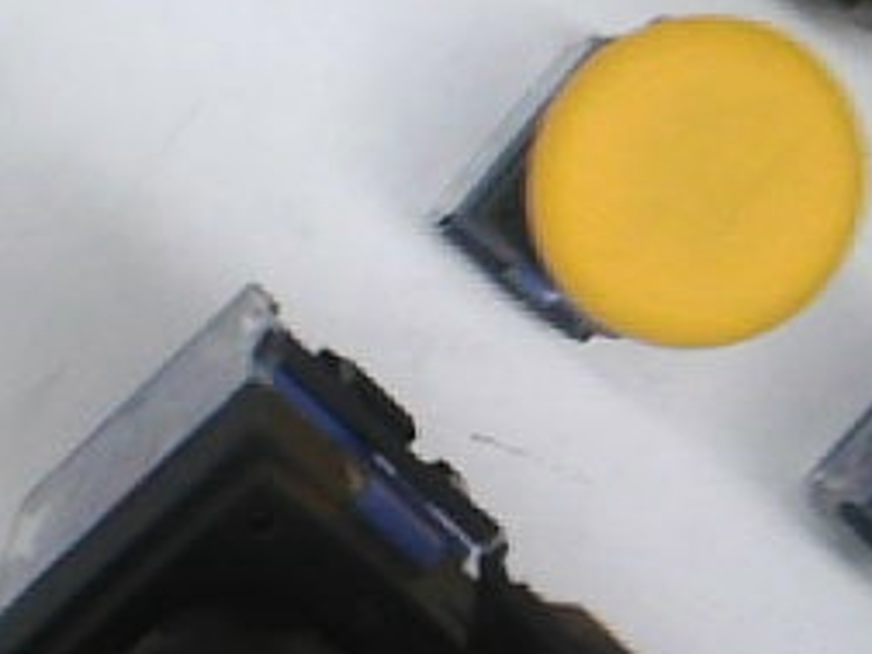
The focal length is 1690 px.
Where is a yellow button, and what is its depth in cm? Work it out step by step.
Position in the image: (697, 157)
Edges: (527, 181), (863, 181)
Size in pixels = 863 - 527 = 336 px
Actual size ≈ 3.8 cm
Distance = focal length · actual size / size in pixels = 1690 · 3.8 / 336 = 19.1 cm
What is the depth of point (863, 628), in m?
0.276
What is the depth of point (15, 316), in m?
0.271
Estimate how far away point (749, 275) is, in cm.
19.6
